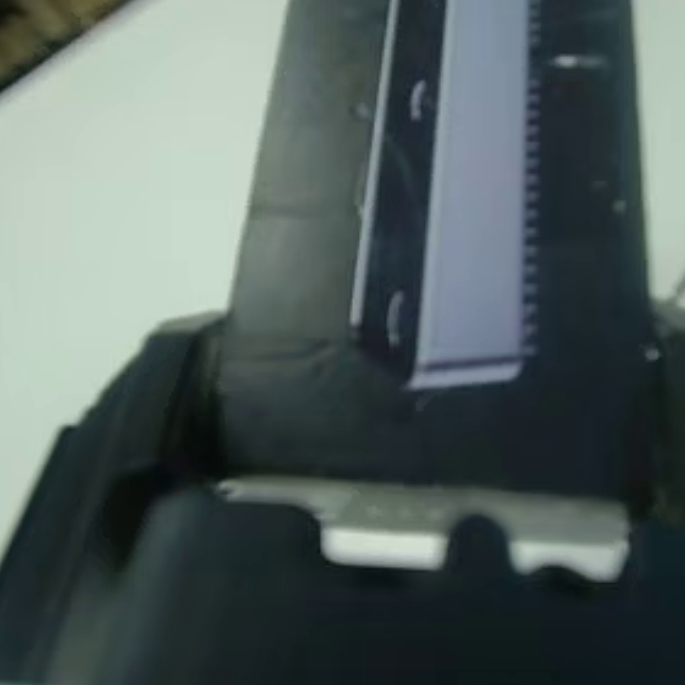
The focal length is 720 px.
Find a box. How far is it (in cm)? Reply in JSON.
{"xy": [444, 321], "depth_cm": 9.7}
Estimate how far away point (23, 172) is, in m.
0.478
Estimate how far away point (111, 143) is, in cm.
46.9
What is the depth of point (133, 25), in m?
0.576
